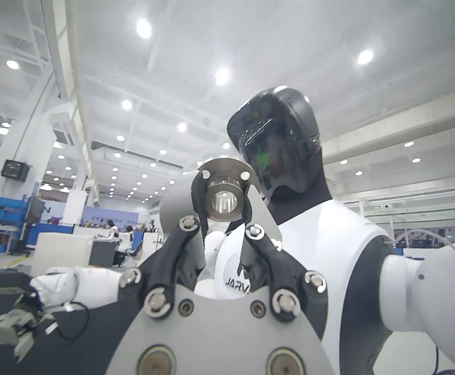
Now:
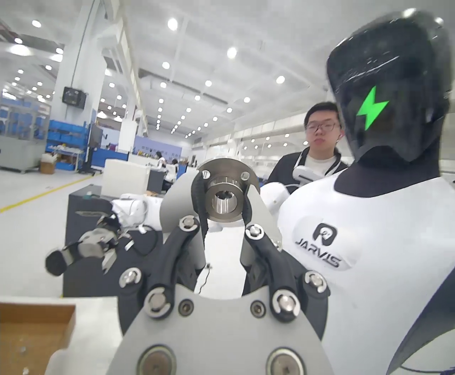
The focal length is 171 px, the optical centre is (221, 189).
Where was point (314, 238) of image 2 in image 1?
[238, 274]
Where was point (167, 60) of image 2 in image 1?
[121, 134]
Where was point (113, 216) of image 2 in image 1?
[33, 294]
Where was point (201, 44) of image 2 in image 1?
[154, 121]
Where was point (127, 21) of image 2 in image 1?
[81, 100]
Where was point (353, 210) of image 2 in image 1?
hidden
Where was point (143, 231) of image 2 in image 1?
[69, 309]
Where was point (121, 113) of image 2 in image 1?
[69, 184]
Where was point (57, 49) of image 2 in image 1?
[4, 123]
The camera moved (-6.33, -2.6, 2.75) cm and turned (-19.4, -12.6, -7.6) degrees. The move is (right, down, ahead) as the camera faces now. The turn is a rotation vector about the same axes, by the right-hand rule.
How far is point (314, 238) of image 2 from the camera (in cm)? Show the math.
In image 1: (238, 274)
Lens distortion: small
Corrected for the turn = (238, 274) rotated by (19.4, 12.6, 7.6) degrees = (267, 216)
Shift in x = 267 - 314 = -47 px
Pixels from centre = 267 - 221 = 46 px
Depth = (focal length * move right - pixels from centre * move ahead) / shift = (171 * (-6.33) - 46 * 2.75) / (-47) = (-1082.43 - 126.5) / (-47) = -1208.93 / (-47) = 25.7 cm
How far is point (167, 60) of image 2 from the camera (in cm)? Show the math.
In image 1: (121, 134)
Lens distortion: too large to triangulate
Depth by eye: about 596.1 cm
